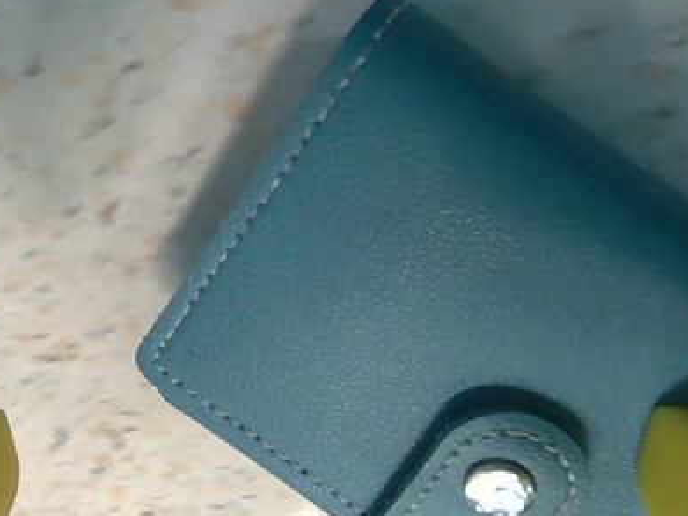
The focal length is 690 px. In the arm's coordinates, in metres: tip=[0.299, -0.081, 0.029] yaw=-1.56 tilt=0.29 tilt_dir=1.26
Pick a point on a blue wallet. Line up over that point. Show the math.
Blue wallet: at (454, 284)
Going straight down, the gripper lands at: (333, 422)
Offset right in the picture ≈ 0.015 m
Offset up in the picture ≈ 0.022 m
Picture right, in the arm's axes = (cos(yaw), sin(yaw)) = (cos(-1.56), sin(-1.56)) = (0.011, -1.000)
Picture up, in the arm's axes = (-sin(yaw), cos(yaw)) = (1.000, 0.011)
Move = offset right × picture right + offset up × picture up = 0.015 × (0.011, -1.000) + 0.022 × (1.000, 0.011) = (0.022, -0.015) m
Target = tip + move = (0.299, -0.081) + (0.022, -0.015) = (0.321, -0.096) m
Length of the move = √(0.022² + (-0.015)²) = 0.027 m
Already lined up (within 0.02 m)? 0.027 ≥ 0.02, so no
